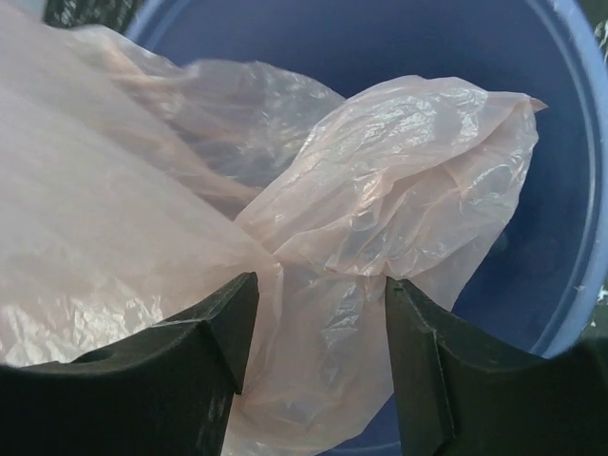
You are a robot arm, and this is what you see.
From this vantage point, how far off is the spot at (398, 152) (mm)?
~150 mm.
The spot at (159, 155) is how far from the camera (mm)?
~189 mm.
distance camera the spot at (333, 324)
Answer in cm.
~15.5 cm.
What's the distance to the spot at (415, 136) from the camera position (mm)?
~150 mm.
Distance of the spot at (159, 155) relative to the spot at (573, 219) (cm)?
~17.2 cm.
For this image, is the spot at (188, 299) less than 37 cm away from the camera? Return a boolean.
True
